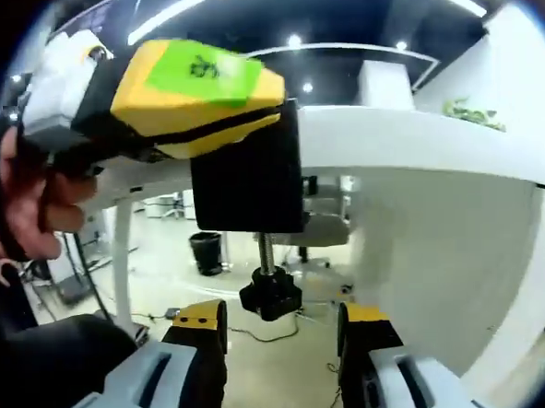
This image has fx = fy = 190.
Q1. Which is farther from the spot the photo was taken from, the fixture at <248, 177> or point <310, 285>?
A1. I'd go with point <310, 285>.

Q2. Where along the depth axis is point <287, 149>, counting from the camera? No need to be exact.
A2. Estimated at 0.07 metres.

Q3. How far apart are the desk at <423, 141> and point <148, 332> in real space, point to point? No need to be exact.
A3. Just about 1.17 metres.

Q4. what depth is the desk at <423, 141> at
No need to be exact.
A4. About 0.06 metres from the camera.

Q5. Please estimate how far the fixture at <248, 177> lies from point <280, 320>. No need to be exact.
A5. Straight line: 0.98 metres.

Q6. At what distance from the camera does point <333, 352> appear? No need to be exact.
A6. Point <333, 352> sits about 0.60 metres away.

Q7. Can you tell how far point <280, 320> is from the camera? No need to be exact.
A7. 0.85 metres.

